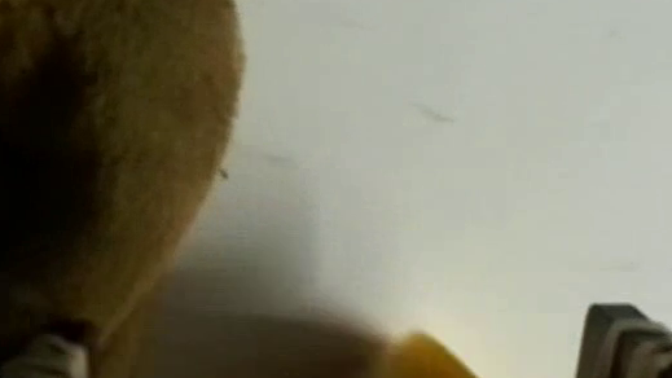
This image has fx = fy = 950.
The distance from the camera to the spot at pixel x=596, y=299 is 0.20m.
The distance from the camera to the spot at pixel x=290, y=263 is 0.18m.
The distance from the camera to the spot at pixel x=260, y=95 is 0.17m.
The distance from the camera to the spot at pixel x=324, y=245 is 0.18m.
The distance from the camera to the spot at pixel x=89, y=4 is 0.12m.
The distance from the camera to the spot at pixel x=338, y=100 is 0.18m.
